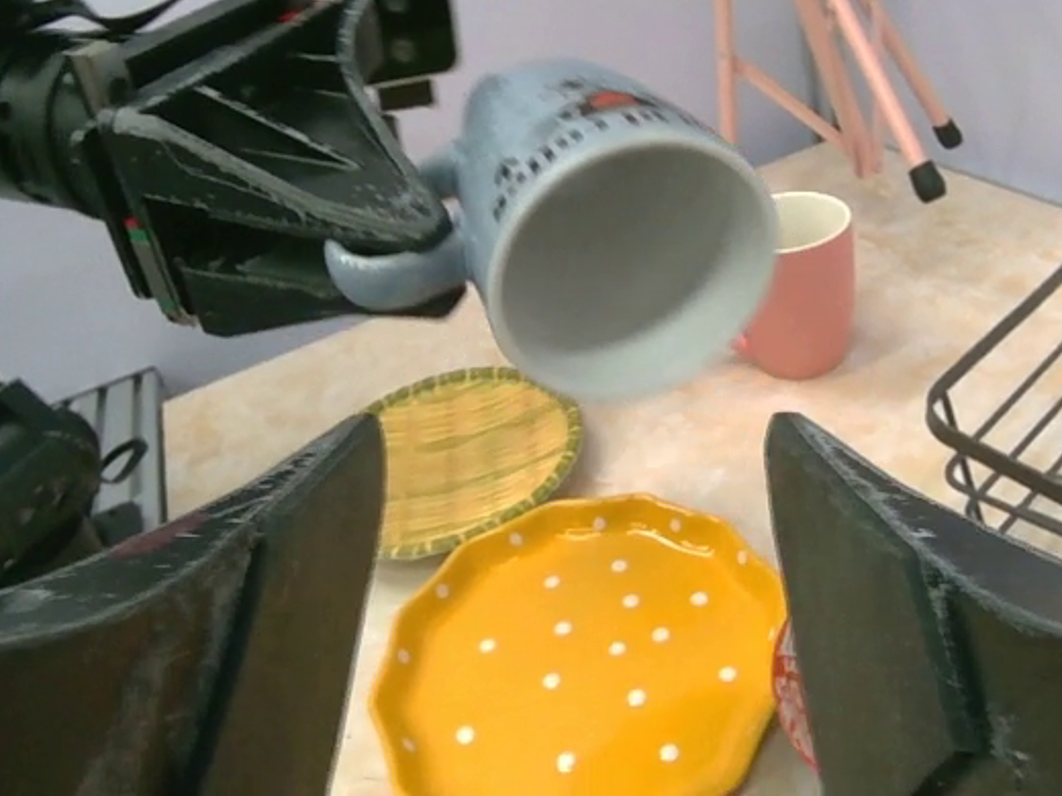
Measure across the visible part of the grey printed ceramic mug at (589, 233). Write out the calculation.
Real span ≈ 9.3 cm
Opposite edges: (424, 161), (756, 306)
Span in the image = √((756 - 424)² + (306 - 161)²) = 362 px
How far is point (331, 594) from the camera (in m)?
0.116
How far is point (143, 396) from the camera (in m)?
0.735
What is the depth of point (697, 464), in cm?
53.1
